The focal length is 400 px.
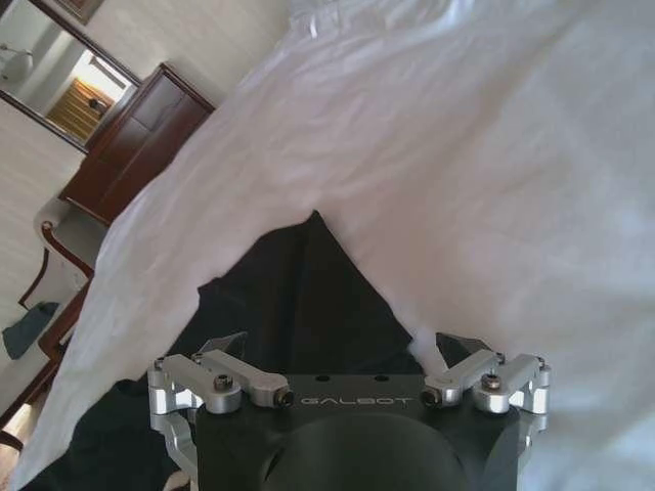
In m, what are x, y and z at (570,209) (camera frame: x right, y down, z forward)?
(0.127, -0.020, 0.204)

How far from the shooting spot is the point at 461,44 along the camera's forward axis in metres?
0.389

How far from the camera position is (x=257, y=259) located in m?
0.441

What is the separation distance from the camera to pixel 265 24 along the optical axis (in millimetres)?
2949

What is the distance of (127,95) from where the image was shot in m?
2.856

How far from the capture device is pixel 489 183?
25.4cm

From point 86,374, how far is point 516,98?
70.1cm

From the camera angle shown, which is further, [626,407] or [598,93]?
[598,93]

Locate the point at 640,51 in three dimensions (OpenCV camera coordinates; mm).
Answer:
(178, -110, 223)

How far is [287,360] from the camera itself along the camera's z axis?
0.320 metres

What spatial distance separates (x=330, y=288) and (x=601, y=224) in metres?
0.191

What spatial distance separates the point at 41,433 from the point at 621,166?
81.3 centimetres

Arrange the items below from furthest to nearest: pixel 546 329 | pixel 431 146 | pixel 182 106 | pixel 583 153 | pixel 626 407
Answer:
pixel 182 106
pixel 431 146
pixel 583 153
pixel 546 329
pixel 626 407

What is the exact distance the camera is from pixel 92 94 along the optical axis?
279.5 centimetres

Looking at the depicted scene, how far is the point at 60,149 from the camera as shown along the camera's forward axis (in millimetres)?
2892

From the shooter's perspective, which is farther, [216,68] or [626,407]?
[216,68]

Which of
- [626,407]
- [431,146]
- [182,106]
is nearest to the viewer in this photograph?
[626,407]

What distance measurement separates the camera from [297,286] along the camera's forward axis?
1.199 feet

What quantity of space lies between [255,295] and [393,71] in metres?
0.303

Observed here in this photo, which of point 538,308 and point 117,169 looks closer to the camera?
point 538,308

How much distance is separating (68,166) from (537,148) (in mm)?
3425

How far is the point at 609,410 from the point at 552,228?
0.299 ft

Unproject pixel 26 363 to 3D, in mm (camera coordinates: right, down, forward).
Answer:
(-2133, 839, 2855)
